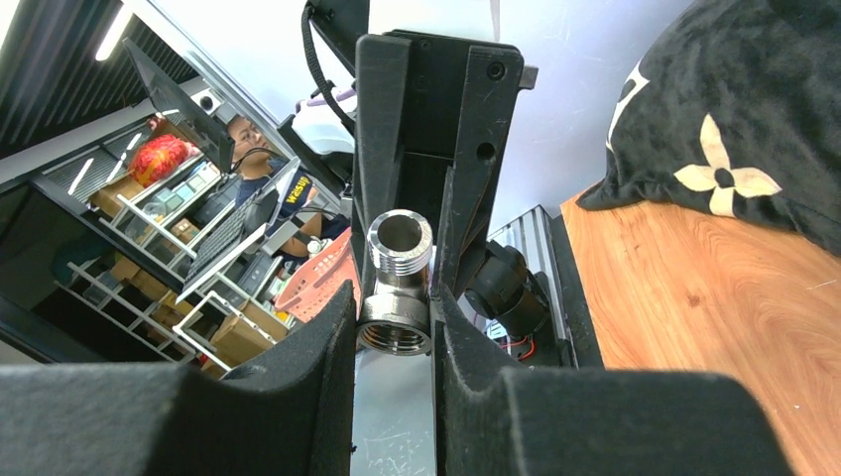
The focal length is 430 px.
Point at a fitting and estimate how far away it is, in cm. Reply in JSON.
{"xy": [393, 331], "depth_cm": 13.2}
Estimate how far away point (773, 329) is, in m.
0.386
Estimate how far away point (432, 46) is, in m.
0.180
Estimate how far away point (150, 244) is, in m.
4.189
